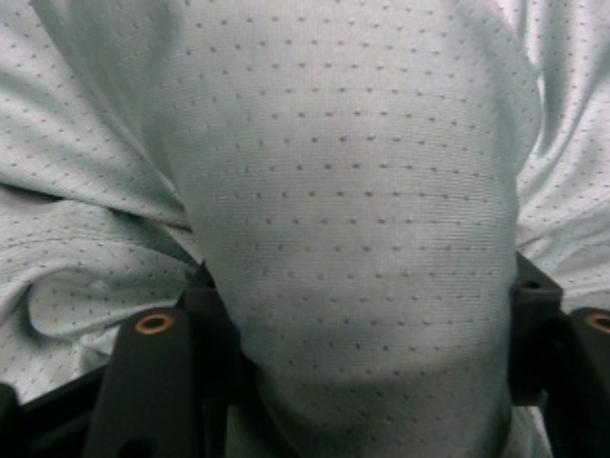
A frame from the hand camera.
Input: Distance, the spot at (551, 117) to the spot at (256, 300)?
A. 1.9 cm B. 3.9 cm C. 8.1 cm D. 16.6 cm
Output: C. 8.1 cm
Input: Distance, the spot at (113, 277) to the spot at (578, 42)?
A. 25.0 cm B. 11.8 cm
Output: B. 11.8 cm
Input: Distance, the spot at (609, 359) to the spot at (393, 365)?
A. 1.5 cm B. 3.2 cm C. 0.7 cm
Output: B. 3.2 cm
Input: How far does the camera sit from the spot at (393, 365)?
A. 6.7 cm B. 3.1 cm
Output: A. 6.7 cm
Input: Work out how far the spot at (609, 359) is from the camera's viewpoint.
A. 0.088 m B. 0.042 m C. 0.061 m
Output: C. 0.061 m
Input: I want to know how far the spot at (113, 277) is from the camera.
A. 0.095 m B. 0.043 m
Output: A. 0.095 m
